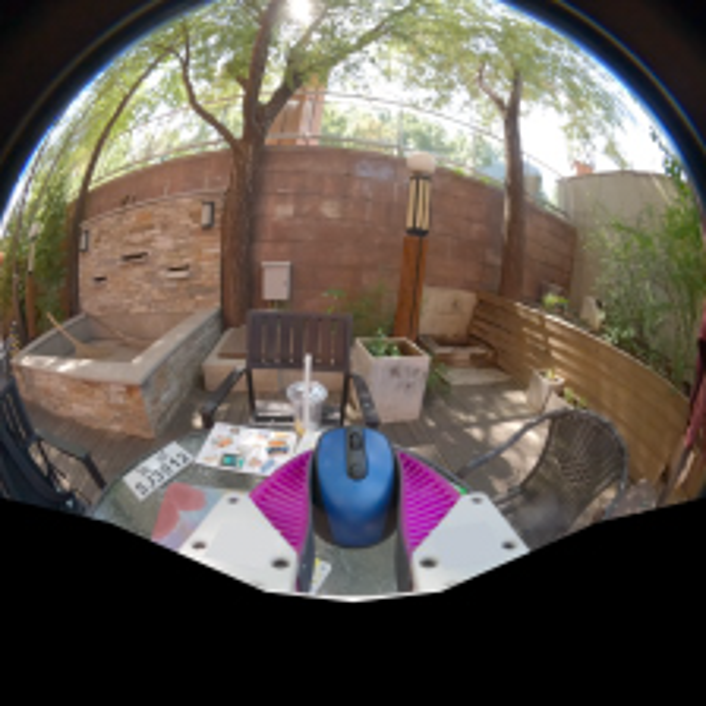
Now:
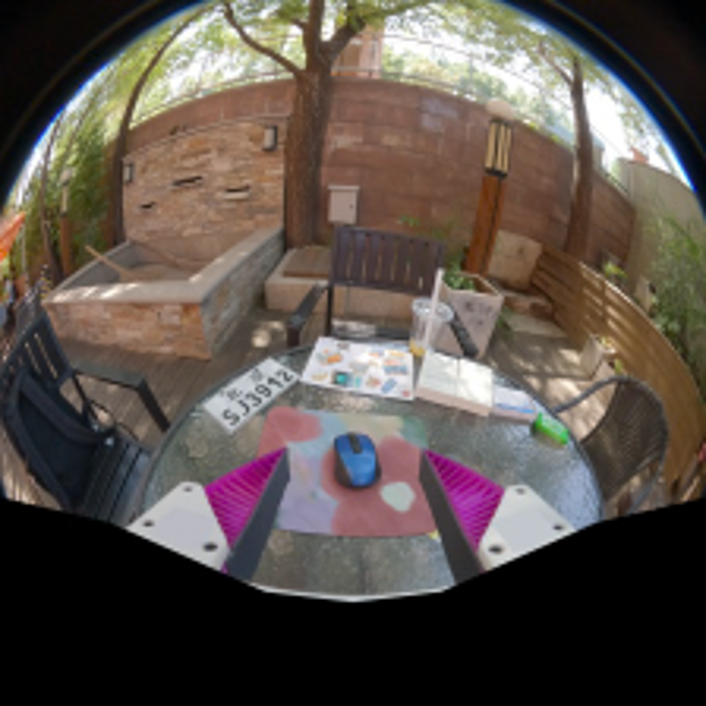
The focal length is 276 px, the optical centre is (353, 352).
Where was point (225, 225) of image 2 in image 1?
[168, 304]
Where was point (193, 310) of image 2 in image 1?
[135, 392]
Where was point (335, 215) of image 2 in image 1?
[269, 293]
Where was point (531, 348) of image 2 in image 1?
[471, 399]
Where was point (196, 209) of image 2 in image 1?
[142, 287]
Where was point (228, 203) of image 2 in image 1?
[170, 282]
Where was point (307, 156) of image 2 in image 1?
[240, 233]
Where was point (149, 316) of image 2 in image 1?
[99, 394]
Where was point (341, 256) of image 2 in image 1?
[256, 340]
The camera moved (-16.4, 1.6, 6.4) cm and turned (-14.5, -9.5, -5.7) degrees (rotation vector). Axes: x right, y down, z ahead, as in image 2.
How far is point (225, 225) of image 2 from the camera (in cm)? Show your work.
In image 1: (168, 304)
Lens distortion: too large to triangulate
Estimated depth ≈ 278.6 cm
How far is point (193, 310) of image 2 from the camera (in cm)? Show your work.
In image 1: (135, 392)
Lens distortion: too large to triangulate
Estimated depth ≈ 139.9 cm
